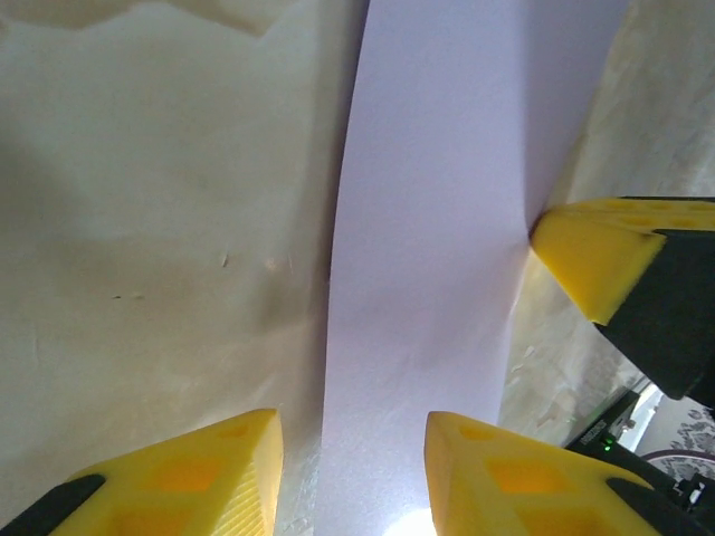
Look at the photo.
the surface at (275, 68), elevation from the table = 0.00 meters
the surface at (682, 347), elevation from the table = 0.06 meters
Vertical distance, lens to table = 0.07 meters
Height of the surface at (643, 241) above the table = 0.04 meters
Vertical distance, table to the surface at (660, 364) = 0.05 meters
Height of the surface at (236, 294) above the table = 0.00 meters
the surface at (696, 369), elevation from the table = 0.06 meters
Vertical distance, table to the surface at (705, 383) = 0.06 meters
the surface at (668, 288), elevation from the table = 0.05 meters
